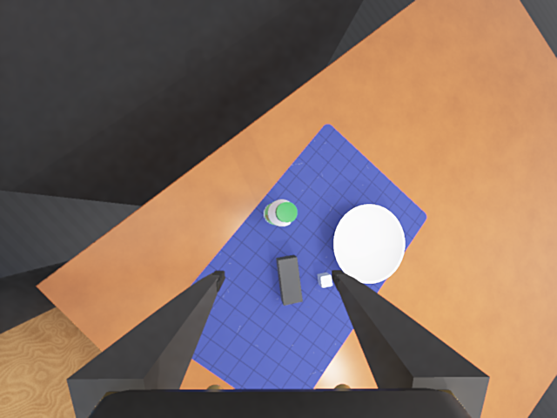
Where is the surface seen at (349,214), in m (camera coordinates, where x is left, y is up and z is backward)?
(-0.141, -0.011, -0.402)

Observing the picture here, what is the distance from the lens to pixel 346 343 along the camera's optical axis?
0.419 m

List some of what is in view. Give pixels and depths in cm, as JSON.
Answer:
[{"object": "block", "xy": [289, 279], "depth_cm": 37.7}, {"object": "bowl", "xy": [369, 243], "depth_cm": 43.1}, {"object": "bottle", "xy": [281, 212], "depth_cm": 28.4}, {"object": "cube", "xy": [325, 279], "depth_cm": 39.3}]

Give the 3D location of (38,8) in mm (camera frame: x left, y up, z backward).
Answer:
(299, 250, -251)

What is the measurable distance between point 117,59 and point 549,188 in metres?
1.048

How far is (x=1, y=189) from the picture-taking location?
41.5 cm

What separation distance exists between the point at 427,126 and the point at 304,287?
0.468 meters

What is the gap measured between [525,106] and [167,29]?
2.876 feet

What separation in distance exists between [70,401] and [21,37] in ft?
2.150

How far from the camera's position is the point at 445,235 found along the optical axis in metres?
0.473

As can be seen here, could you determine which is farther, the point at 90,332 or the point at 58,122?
the point at 58,122

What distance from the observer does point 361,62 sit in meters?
0.452

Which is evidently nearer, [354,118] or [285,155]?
[285,155]

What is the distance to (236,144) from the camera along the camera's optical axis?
0.396 meters

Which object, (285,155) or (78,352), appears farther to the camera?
(78,352)

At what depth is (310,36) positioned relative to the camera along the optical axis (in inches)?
30.37

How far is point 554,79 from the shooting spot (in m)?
0.556

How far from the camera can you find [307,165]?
41.8 centimetres
